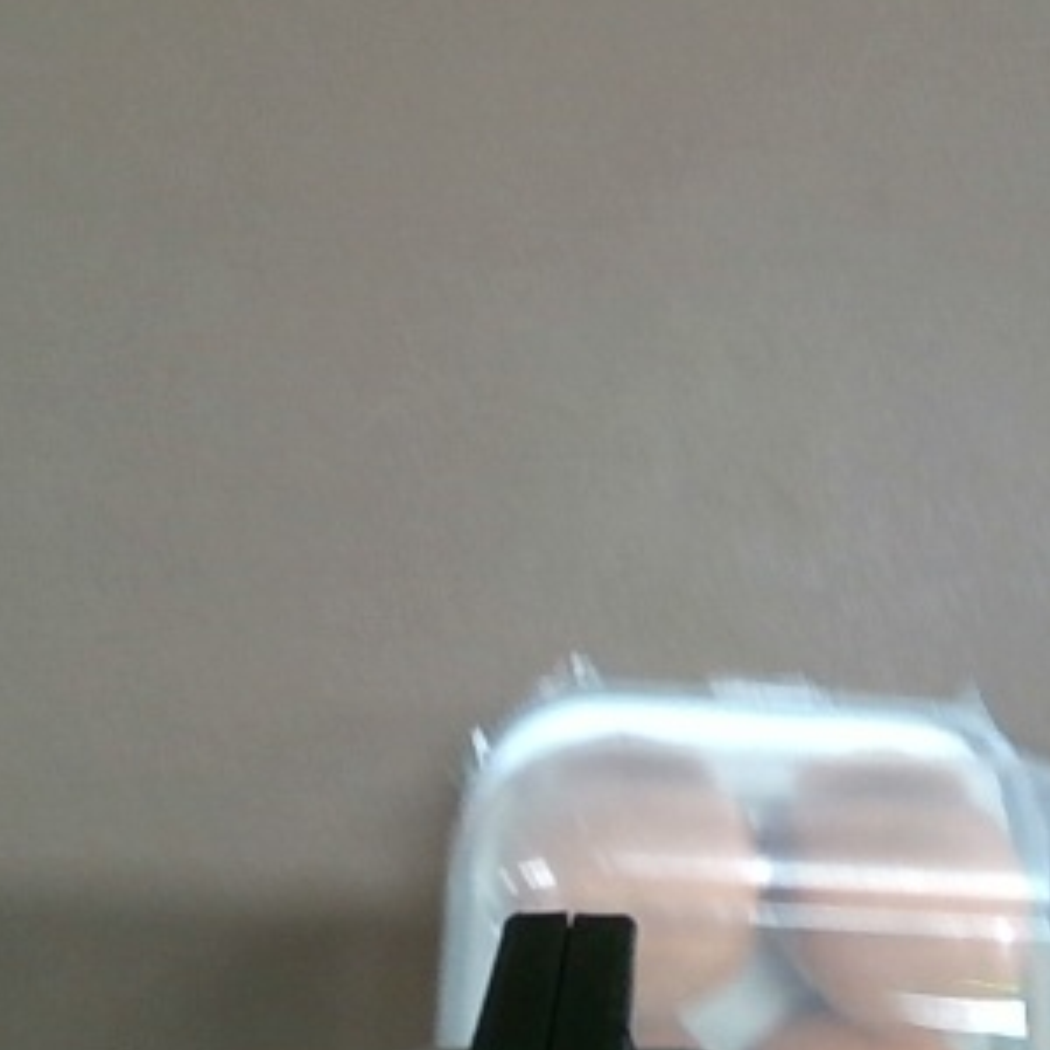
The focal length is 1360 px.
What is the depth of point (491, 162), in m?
0.28
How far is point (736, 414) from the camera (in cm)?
27.9
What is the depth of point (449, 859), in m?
0.26
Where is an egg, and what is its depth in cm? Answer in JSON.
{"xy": [624, 831], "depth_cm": 22.4}
